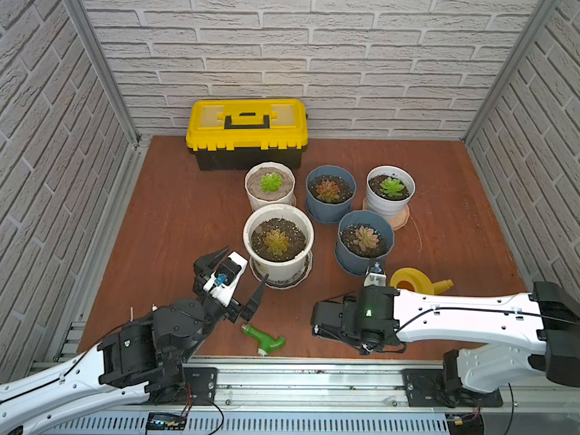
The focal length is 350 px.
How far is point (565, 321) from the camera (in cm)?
41.9
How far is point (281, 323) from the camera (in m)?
0.843
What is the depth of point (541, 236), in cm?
92.0
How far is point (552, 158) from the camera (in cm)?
87.9
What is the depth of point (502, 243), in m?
0.980
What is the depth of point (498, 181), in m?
1.107
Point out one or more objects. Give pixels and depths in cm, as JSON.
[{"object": "small white faceted pot", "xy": [266, 183], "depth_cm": 94.9}, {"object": "yellow black plastic toolbox", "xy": [235, 139], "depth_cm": 101.8}, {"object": "green spray nozzle", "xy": [267, 344], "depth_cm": 79.7}]
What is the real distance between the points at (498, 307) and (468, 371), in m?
0.235
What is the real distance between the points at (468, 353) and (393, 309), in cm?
25.0
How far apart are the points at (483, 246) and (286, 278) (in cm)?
55.9
